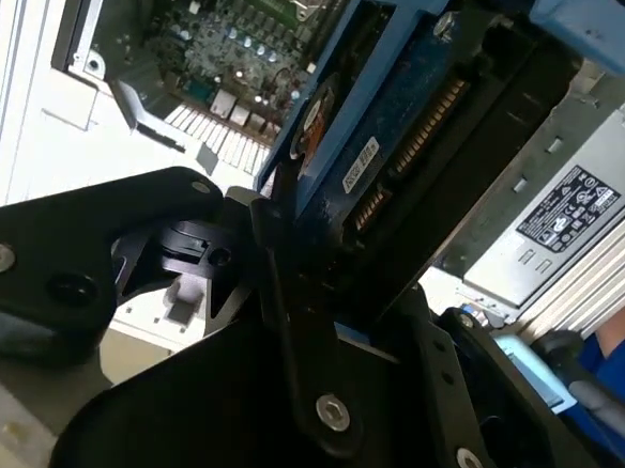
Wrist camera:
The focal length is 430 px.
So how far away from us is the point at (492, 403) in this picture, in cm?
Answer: Close to 10.3 cm.
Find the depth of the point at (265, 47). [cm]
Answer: 40.1 cm, roughly.
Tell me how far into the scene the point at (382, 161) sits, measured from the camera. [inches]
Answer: Maybe 4.0 in.
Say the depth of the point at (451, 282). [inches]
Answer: It's 14.1 in away.
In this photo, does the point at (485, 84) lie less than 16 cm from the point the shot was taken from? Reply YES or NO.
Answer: YES
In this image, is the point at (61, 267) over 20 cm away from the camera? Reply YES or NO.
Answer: NO
